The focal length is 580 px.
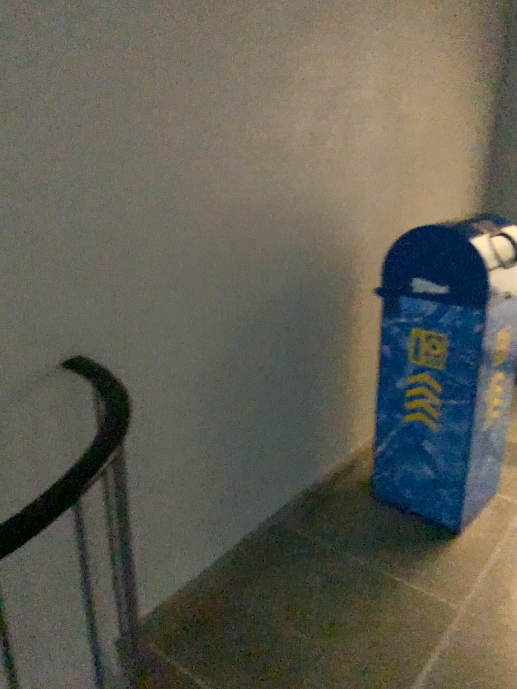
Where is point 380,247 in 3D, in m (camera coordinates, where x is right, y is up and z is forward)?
(0.49, 0.36, 2.34)

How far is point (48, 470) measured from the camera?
130 centimetres

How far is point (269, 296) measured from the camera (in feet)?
5.97

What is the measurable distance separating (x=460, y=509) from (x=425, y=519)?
0.16m

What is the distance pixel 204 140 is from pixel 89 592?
3.87ft

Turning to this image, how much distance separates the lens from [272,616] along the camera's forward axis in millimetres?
1743

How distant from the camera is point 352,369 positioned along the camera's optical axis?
236 centimetres

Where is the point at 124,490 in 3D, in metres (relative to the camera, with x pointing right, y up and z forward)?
(-0.25, -0.28, 1.08)

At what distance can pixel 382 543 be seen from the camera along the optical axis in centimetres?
205

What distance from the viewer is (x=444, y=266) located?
6.18ft

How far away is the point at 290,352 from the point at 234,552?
27.5 inches

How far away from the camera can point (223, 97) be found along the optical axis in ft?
4.88

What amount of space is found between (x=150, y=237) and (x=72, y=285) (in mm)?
239

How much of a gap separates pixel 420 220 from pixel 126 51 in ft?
5.47

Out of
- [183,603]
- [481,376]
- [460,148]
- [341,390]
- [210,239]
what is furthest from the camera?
[460,148]

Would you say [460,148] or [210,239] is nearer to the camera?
[210,239]

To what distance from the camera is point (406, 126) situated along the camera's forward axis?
2275mm

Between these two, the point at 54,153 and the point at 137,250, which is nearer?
the point at 54,153

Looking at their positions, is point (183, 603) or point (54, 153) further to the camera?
point (183, 603)

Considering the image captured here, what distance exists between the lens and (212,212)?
1545 millimetres

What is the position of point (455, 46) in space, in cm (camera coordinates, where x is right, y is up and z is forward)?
(85, 125, 248)

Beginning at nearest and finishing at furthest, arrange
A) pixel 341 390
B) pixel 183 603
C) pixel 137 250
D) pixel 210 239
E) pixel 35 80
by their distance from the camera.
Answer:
pixel 35 80 → pixel 137 250 → pixel 210 239 → pixel 183 603 → pixel 341 390

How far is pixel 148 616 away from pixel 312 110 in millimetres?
1590
